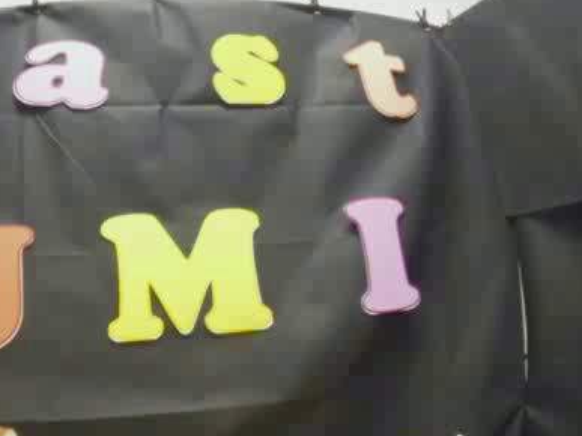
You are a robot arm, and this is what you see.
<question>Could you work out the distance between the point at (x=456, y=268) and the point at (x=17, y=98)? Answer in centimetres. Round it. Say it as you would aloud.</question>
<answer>one hundred eighteen centimetres</answer>
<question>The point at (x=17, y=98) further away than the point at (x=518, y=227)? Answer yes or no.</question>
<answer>no</answer>
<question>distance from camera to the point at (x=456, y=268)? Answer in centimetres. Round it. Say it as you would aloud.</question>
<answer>one hundred twenty-four centimetres</answer>
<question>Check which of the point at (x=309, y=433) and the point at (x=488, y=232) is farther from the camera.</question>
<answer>the point at (x=488, y=232)</answer>
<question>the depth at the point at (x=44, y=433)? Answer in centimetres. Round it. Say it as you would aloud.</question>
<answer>seventy-nine centimetres</answer>
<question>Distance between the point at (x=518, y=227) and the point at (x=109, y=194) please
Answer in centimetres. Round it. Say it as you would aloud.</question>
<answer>one hundred nine centimetres</answer>
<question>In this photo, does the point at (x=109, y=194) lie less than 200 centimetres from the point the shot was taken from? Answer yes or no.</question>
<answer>yes</answer>
